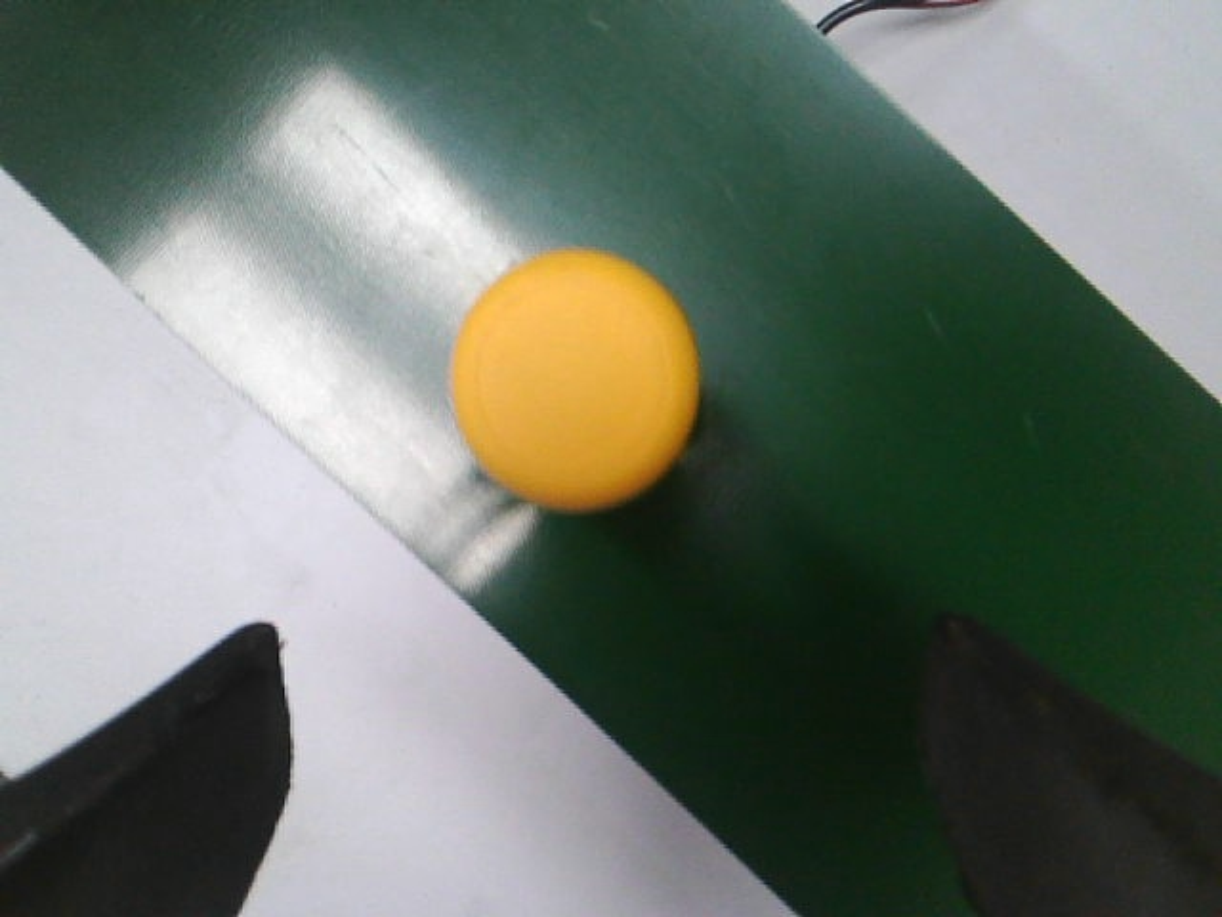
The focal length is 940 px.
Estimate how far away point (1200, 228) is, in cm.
28.0
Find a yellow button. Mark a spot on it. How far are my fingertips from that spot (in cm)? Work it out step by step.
Where the fingertips would meet: pixel (629, 694), depth ≈ 11.7 cm
Yellow button: pixel (575, 373), depth ≈ 11.4 cm
Ahead = object depth - fingertip depth = 11.4 - 11.7 = -0.3 cm
Right of the fingertips ≈ -0.7 cm
Down from the fingertips ≈ -4.0 cm
Distance = √(ahead² + right² + down²) = √((-0.3)² + (-0.7)² + (-4.0)²) = 4.1 cm
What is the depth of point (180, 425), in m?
0.289
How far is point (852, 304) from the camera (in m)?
0.213
